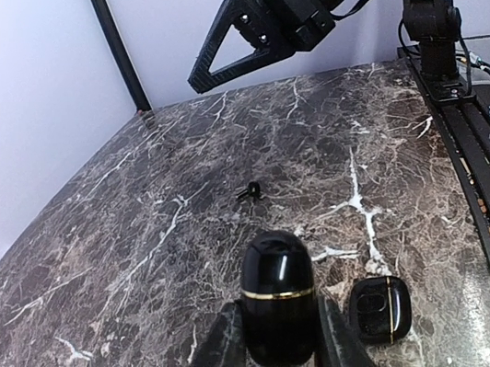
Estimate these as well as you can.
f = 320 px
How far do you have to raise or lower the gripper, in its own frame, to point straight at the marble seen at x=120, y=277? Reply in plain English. It's 0.172 m down.
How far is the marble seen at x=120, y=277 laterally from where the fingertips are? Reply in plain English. 0.177 m to the left.
